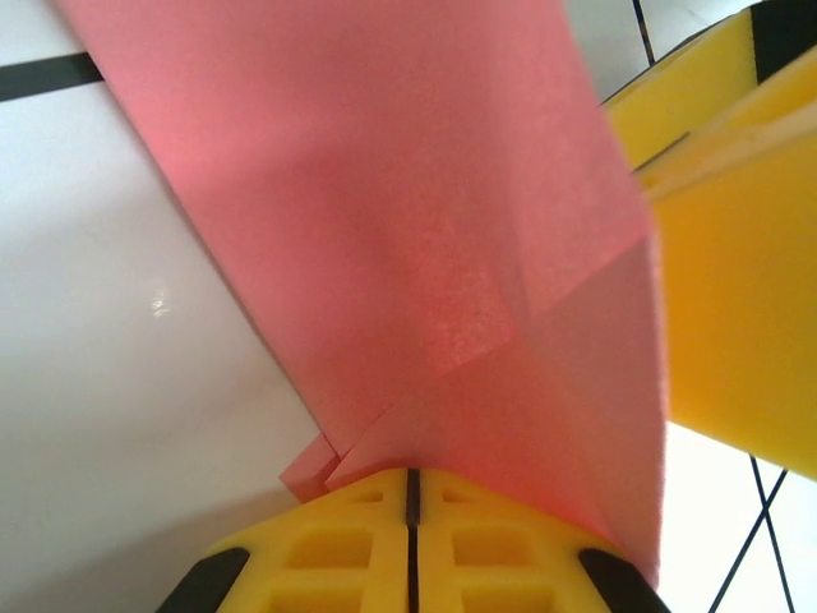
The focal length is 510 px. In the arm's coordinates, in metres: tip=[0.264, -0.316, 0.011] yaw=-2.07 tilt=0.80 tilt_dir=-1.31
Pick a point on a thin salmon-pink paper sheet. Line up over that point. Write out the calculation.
Thin salmon-pink paper sheet: at (398, 175)
Going straight down, the gripper lands at: (401, 488)
Offset right in the image ≈ -0.003 m
Offset up in the image ≈ 0.060 m
Image right, in the arm's axes = (cos(yaw), sin(yaw)) = (cos(-2.07), sin(-2.07)) = (-0.479, -0.878)
Image up, in the arm's axes = (-sin(yaw), cos(yaw)) = (0.878, -0.479)
Move = offset right · image right + offset up · image up = -0.003 · (-0.479, -0.878) + 0.060 · (0.878, -0.479) = (0.054, -0.026) m
New position = tip + move = (0.264, -0.316) + (0.054, -0.026) = (0.318, -0.342) m
Distance to move = √(0.054² + (-0.026)²) = 0.060 m
Lined up before the move (within 0.02 m)? 0.060 ≥ 0.02, so no
